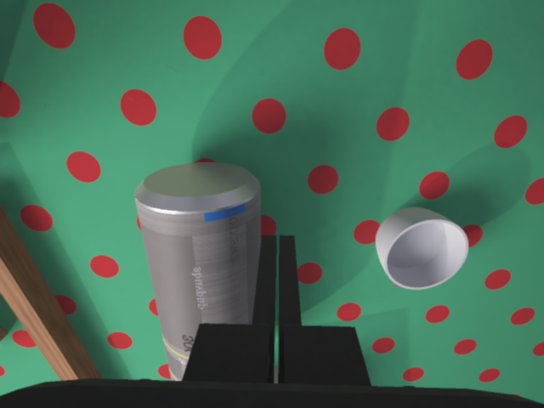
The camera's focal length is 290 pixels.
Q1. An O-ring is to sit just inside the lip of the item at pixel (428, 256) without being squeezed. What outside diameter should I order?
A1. approximately 4 centimeters

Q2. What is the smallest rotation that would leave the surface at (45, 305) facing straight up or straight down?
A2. approximately 90°

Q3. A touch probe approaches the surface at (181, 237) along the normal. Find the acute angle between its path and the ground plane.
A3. approximately 85°

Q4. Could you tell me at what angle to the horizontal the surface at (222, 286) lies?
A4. approximately 25°

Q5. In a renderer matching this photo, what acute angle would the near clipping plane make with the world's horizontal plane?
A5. approximately 24°

